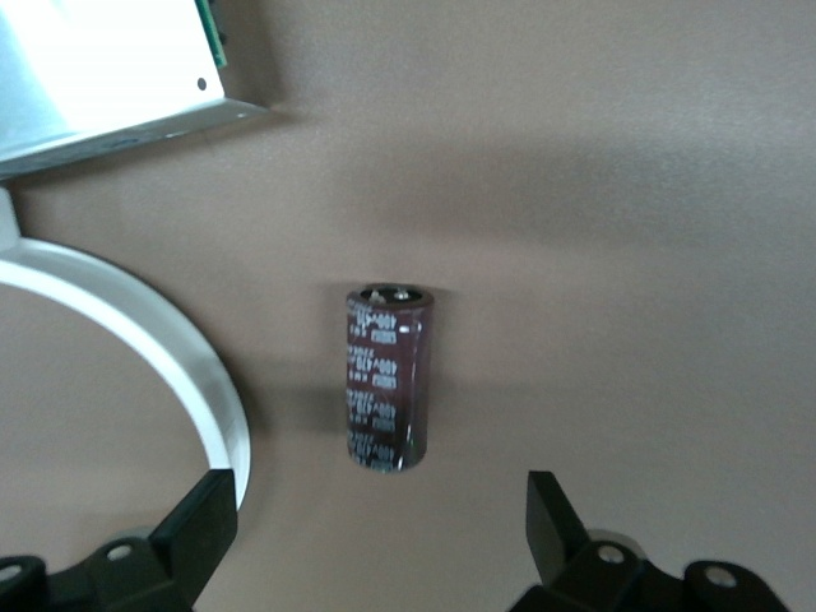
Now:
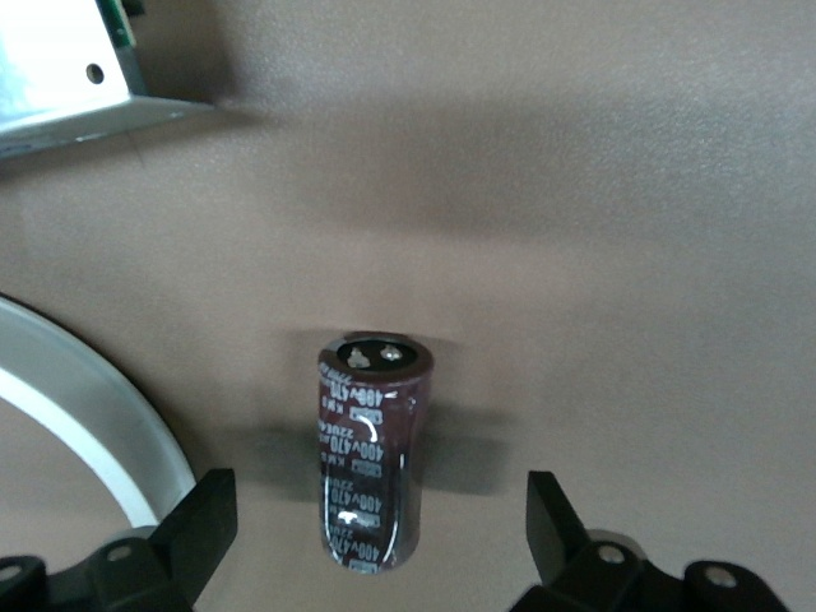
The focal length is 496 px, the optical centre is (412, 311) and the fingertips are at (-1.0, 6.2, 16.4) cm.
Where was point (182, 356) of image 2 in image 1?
[238, 303]
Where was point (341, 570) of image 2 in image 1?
[365, 475]
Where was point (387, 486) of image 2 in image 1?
[400, 395]
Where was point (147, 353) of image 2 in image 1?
[210, 303]
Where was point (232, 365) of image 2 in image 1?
[278, 311]
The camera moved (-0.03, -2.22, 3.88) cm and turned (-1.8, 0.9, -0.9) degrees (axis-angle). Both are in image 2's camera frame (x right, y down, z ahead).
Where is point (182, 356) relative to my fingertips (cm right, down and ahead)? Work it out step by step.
Same point in image 1: (238, 303)
Lens distortion: small
With the camera's turn undone = (238, 303) rotated by (1.8, -0.9, 0.9) degrees = (229, 284)
Parallax in y = 284 − 356 = -72 px
Pixels from centre = 284 − 311 = -27 px
Depth = (focal length × move down − pixels from centre × move ahead) ÷ parallax = (496 × (-2.22) − (-27) × 3.88) ÷ (-72) = (-1101.12 − (-104.76)) ÷ (-72) = -996.36 ÷ (-72) = 13.8 cm
Right of the camera = (x − centre x) × depth ÷ focal length = (182 − 412) × 13.8 ÷ 496 = -6.4 cm
Down from the camera = (y − centre y) × depth ÷ focal length = (356 − 311) × 13.8 ÷ 496 = 1.3 cm
Offset = (right, down, depth) − fingertips = (-6.4, 1.3, 13.8) − (-1.0, 6.2, 16.4) = (-5.4, -4.9, -2.6) cm
If I closed now, would that point be between the fingertips? no
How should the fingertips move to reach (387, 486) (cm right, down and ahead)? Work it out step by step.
Same point in image 1: (400, 395)
Lens distortion: small
With the camera's turn undone = (400, 395) rotated by (1.8, -0.9, 0.9) degrees = (391, 379)
Parallax in y = 379 − 486 = -107 px
Pixels from centre = 379 − 311 = 68 px
Depth = (focal length × move down − pixels from centre × move ahead) ÷ parallax = (496 × (-2.22) − 68 × 3.88) ÷ (-107) = (-1101.12 − 263.84) ÷ (-107) = -1364.96 ÷ (-107) = 12.8 cm
Right of the camera = (x − centre x) × depth ÷ focal length = (387 − 412) × 12.8 ÷ 496 = -0.6 cm
Down from the camera = (y − centre y) × depth ÷ focal length = (486 − 311) × 12.8 ÷ 496 = 4.5 cm
Offset = (right, down, depth) − fingertips = (-0.6, 4.5, 12.8) − (-1.0, 6.2, 16.4) = (0.4, -1.7, -3.6) cm
If I closed now, would that point be between the fingertips? no
